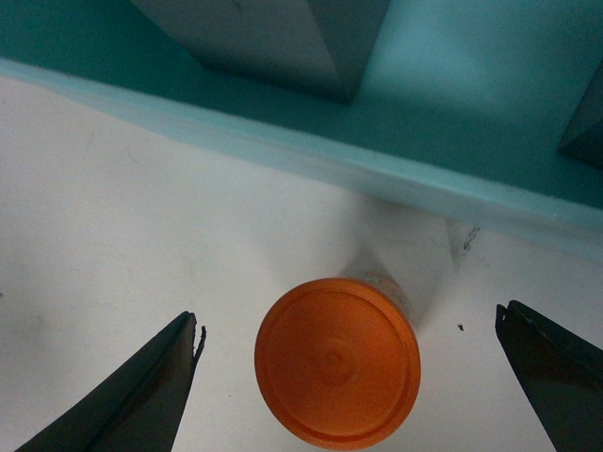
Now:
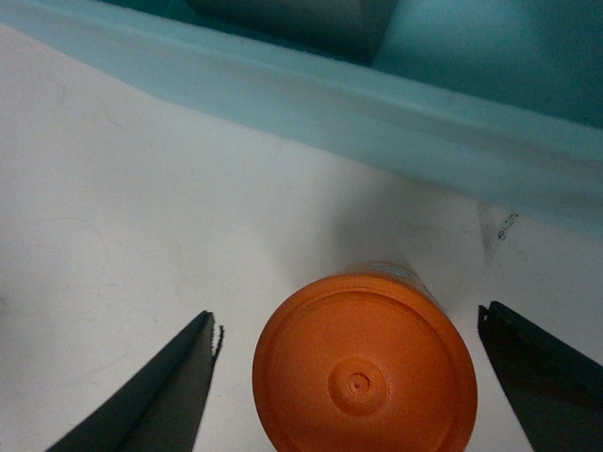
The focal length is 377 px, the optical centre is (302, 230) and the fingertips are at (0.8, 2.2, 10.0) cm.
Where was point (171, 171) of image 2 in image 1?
[185, 201]
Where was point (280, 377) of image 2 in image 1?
[274, 356]
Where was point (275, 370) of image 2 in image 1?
[271, 351]
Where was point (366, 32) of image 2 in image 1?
[343, 83]
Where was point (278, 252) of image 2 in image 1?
[276, 265]
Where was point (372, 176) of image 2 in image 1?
[355, 200]
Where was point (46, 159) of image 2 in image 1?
[78, 194]
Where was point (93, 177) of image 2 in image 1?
[119, 208]
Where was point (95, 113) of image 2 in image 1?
[120, 154]
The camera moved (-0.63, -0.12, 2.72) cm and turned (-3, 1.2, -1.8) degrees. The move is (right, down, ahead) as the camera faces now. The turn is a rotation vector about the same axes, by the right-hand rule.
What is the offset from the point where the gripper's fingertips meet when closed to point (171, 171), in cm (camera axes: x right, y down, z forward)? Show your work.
In image 1: (185, 201)
Lens distortion: small
Corrected for the turn = (185, 201) rotated by (3, -1.2, 1.8) degrees = (177, 177)
Parallax in x = 177 - 171 = 6 px, too small to triangulate
Estimated depth ≈ 17.6 cm
Right of the camera = (x - centre x) × depth / focal length = (171 - 302) × 17.6 / 377 = -6.1 cm
Down from the camera = (y - centre y) × depth / focal length = (171 - 230) × 17.6 / 377 = -2.8 cm
Offset = (right, down, depth) - fingertips = (-6.1, -2.8, 17.6) - (0.8, 2.2, 10.0) = (-6.9, -5.0, 7.6) cm
Is that point where the fingertips would close? no
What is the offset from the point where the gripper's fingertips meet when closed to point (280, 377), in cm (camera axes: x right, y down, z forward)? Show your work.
In image 1: (274, 356)
Lens distortion: small
Corrected for the turn = (274, 356) rotated by (3, -1.2, 1.8) degrees = (263, 334)
Parallax in y = 334 - 377 = -43 px
Pixels from centre = 334 - 230 = 104 px
Depth = (focal length × move down - pixels from centre × move ahead) / parallax = (377 × (-0.12) - 104 × 2.72) / (-43) = (-45.24 - 282.88) / (-43) = -328.12 / (-43) = 7.6 cm
Right of the camera = (x - centre x) × depth / focal length = (280 - 302) × 7.6 / 377 = -0.4 cm
Down from the camera = (y - centre y) × depth / focal length = (377 - 230) × 7.6 / 377 = 3.0 cm
Offset = (right, down, depth) - fingertips = (-0.4, 3.0, 7.6) - (0.8, 2.2, 10.0) = (-1.2, 0.8, -2.4) cm
Is that point where the fingertips would close? yes
